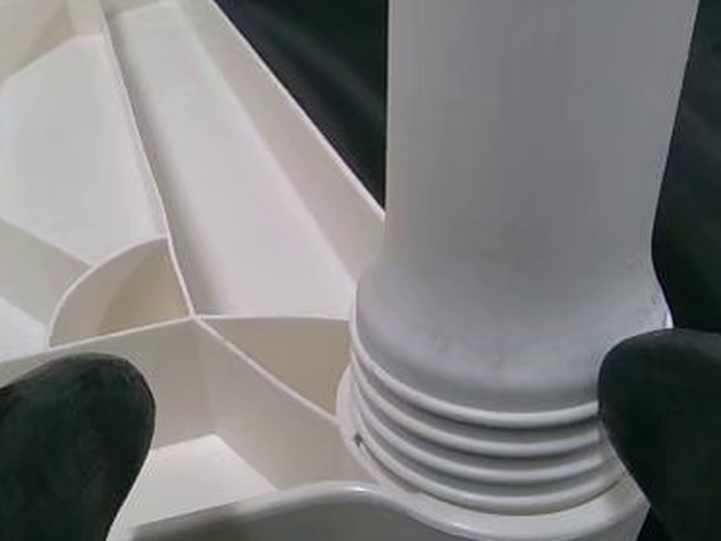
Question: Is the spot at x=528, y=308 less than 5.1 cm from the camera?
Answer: No.

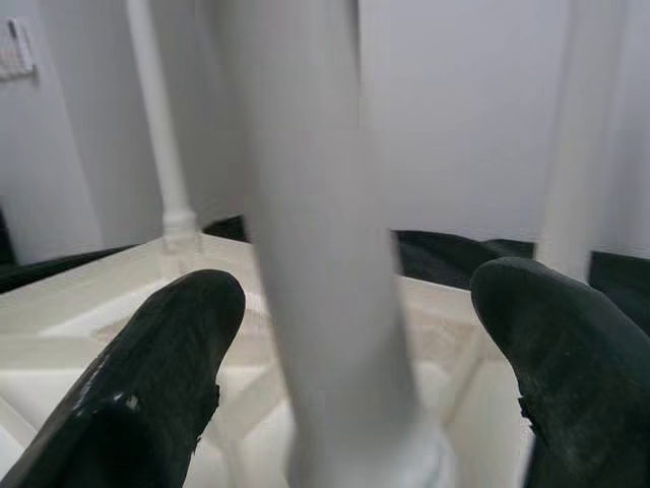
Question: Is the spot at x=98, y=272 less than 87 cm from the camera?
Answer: Yes.

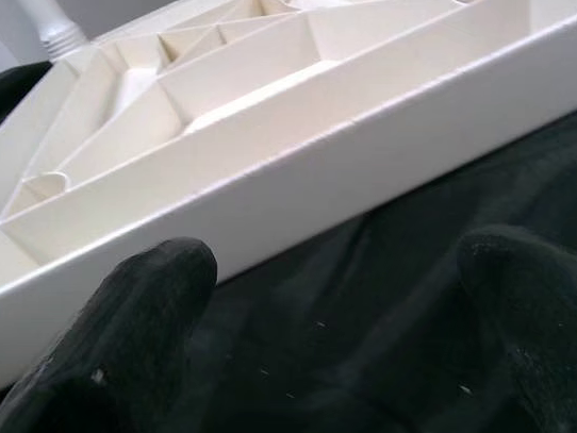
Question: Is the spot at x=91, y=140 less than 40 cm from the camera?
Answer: Yes.

